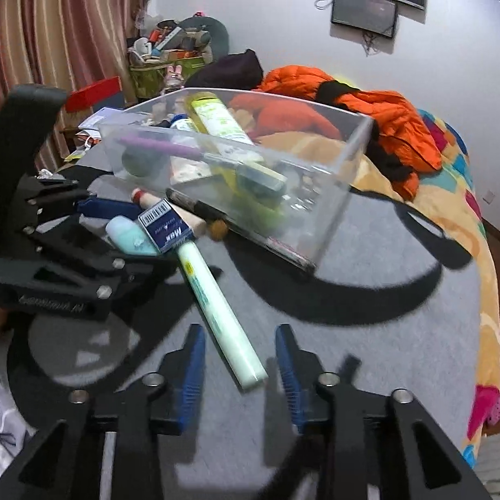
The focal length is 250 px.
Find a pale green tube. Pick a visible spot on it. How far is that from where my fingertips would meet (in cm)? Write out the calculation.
Where the fingertips would meet: at (239, 339), depth: about 12.9 cm
Pale green tube: at (245, 364), depth: about 12.7 cm
Ahead = object depth - fingertip depth = 12.7 - 12.9 = -0.2 cm
Right of the fingertips: about 0.3 cm
Down from the fingertips: about 1.4 cm
Total distance = sqrt(ahead^2 + right^2 + down^2) = sqrt((-0.2)^2 + 0.3^2 + 1.4^2) = 1.4 cm
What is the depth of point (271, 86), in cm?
68.5
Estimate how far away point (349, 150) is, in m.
0.138
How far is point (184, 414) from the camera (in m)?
0.069
